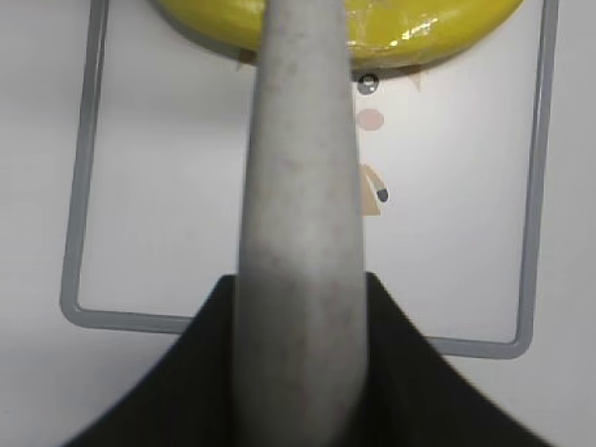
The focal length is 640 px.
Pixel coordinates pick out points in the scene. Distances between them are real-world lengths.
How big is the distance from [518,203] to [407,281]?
0.067m

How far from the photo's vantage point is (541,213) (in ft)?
1.027

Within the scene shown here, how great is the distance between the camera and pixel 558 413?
31.9 cm

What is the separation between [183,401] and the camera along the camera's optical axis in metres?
0.078

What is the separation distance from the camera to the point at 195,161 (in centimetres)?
30.4

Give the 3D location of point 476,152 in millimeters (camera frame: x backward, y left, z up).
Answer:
(-311, -87, 35)

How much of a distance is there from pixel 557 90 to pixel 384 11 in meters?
0.102

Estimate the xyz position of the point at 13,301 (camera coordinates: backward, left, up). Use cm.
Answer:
(-30.5, 13.3, -3.6)

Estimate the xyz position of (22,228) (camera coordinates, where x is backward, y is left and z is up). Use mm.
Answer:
(-305, 129, -2)

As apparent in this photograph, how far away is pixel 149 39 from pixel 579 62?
21.2 cm

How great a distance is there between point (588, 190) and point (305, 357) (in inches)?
10.89

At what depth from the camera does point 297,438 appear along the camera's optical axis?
0.085 metres

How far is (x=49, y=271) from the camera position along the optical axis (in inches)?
12.05

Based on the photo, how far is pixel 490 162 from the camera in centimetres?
31.1

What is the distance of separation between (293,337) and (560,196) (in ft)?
0.879

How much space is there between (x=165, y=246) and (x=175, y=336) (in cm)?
4.4

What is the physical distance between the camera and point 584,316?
32.0 cm

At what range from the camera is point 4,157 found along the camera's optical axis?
30.4 cm
